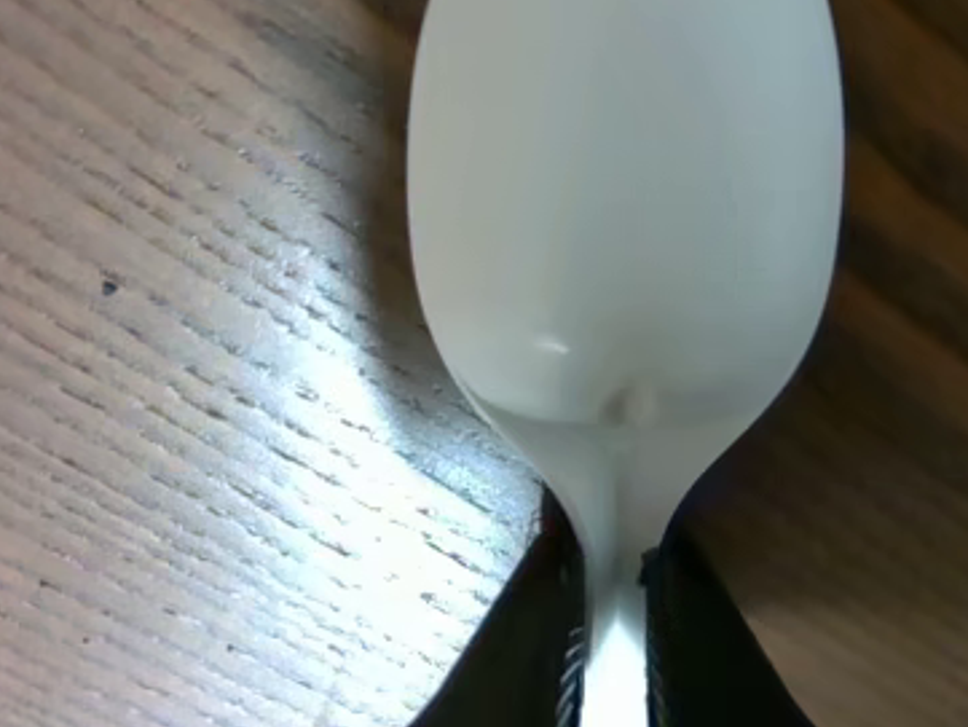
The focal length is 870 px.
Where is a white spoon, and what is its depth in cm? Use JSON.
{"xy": [626, 124], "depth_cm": 7.4}
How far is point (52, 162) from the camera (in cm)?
8.0
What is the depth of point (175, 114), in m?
0.078
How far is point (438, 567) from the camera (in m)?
0.097
